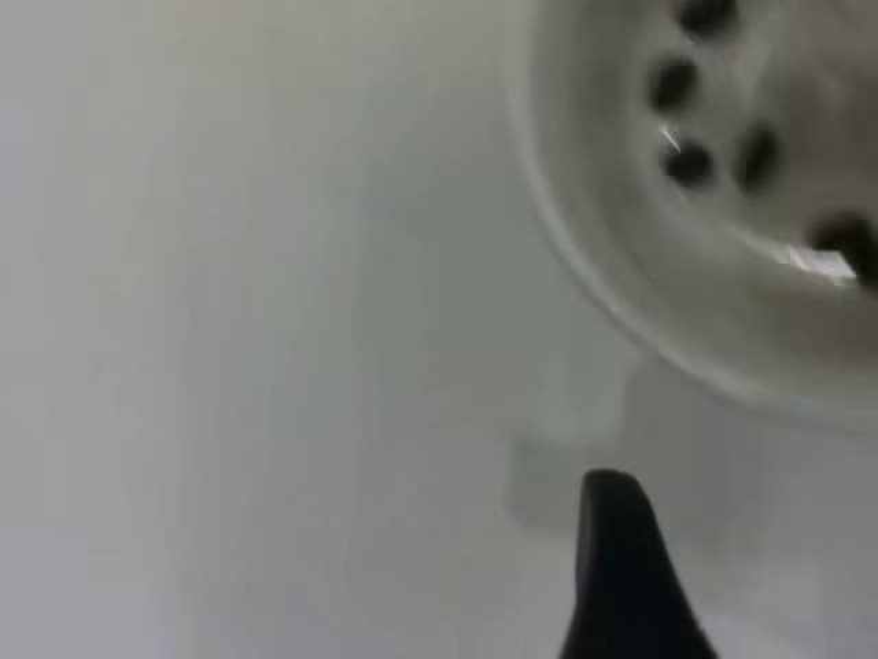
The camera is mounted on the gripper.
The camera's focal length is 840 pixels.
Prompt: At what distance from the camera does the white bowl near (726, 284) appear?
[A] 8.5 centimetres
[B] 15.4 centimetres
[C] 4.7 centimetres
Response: B

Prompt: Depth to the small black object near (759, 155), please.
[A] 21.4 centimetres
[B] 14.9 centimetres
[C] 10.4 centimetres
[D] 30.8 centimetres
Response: B

